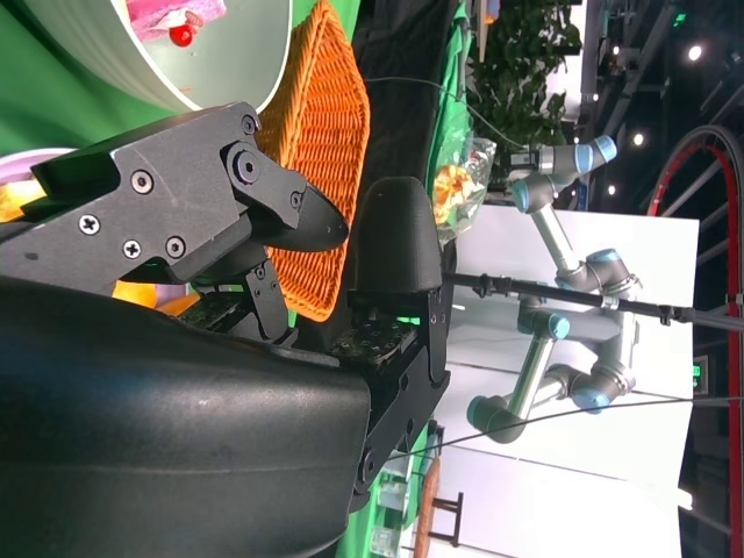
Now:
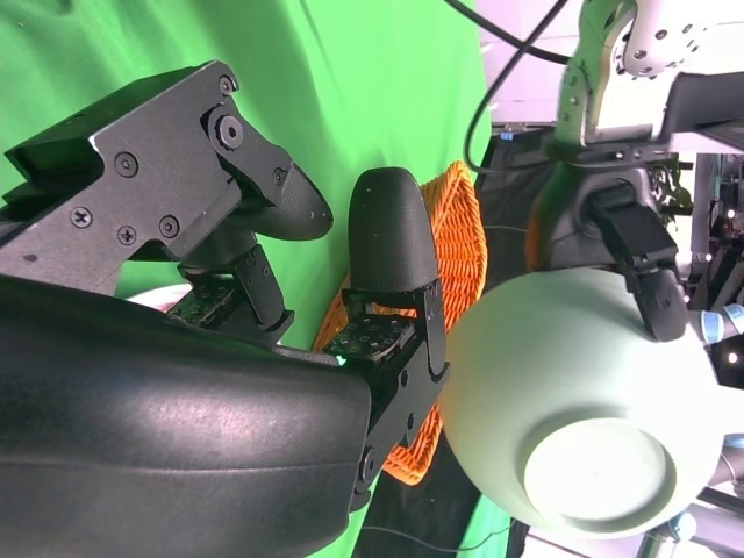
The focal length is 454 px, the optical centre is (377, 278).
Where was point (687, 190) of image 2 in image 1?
[577, 26]
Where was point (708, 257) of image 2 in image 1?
[595, 97]
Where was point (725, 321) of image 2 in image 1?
[595, 152]
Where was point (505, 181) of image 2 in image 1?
[391, 30]
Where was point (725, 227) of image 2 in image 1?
[610, 64]
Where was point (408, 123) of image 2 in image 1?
out of view
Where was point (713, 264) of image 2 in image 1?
[599, 104]
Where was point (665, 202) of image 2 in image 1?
[556, 42]
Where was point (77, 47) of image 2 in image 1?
out of view
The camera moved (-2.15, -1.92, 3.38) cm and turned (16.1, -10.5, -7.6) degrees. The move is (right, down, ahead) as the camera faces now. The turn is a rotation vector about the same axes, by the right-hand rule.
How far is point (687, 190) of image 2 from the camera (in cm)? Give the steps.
In image 1: (577, 26)
Lens distortion: small
Corrected for the turn = (577, 26) rotated by (-16.1, 10.5, 7.6) degrees = (683, 189)
Disparity in x = 683 - 687 = -4 px, too small to triangulate
Depth ≈ 404.5 cm
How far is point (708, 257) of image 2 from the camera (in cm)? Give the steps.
In image 1: (595, 97)
Lens distortion: small
Corrected for the turn = (595, 97) rotated by (-16.1, 10.5, 7.6) degrees = (706, 258)
Disparity in x = 706 - 708 = -2 px, too small to triangulate
Depth ≈ 494.5 cm
